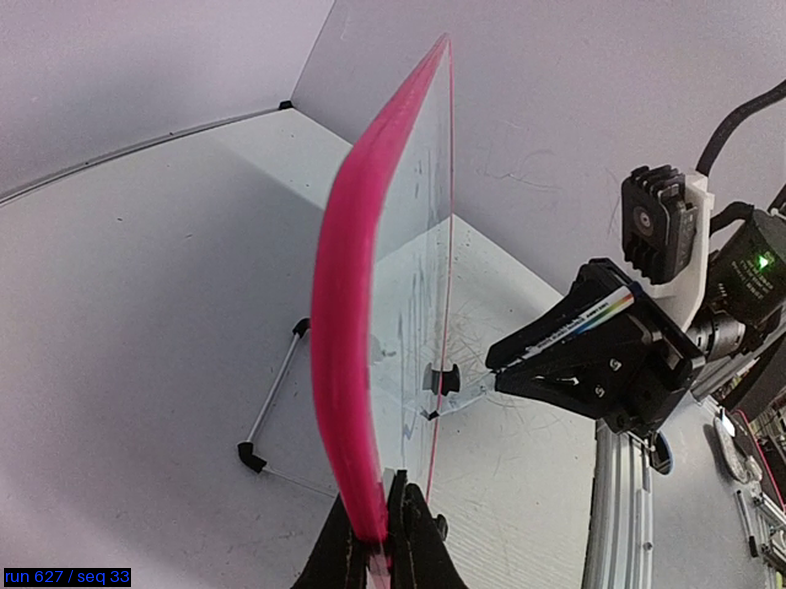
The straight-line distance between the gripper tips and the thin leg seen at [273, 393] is 25.7 centimetres.
